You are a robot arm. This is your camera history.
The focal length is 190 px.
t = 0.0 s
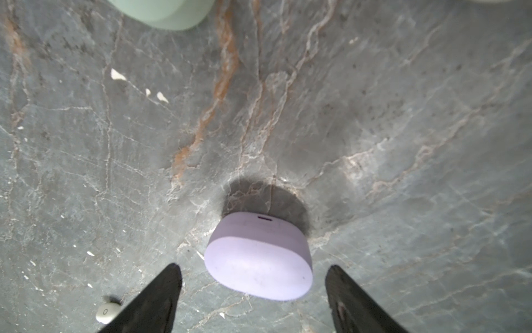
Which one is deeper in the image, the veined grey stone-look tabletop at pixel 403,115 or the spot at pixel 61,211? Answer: the spot at pixel 61,211
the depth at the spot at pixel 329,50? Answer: about 3 inches
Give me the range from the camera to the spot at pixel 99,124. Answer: about 4 inches
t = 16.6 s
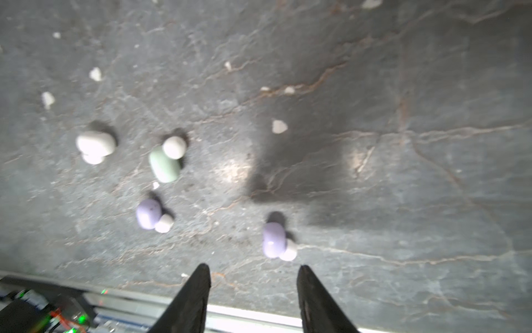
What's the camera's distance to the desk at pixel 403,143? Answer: about 3 inches
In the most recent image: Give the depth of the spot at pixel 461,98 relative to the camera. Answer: about 3 inches
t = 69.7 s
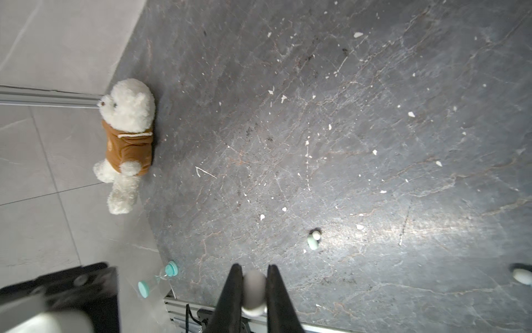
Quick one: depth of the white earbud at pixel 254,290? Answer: about 4 inches
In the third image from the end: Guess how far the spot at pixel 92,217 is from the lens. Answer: about 6 inches
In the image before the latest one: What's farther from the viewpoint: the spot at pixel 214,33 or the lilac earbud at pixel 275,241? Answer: the lilac earbud at pixel 275,241
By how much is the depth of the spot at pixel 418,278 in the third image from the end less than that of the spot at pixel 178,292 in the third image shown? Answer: 19 inches
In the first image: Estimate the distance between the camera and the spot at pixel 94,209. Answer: about 5 inches
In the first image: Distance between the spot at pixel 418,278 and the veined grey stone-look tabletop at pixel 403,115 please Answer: about 4 inches
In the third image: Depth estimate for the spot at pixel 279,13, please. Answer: about 10 inches
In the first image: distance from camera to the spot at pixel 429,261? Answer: about 4 inches
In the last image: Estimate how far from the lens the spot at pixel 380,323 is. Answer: about 10 inches
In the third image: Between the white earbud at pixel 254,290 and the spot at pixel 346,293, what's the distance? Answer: about 11 inches
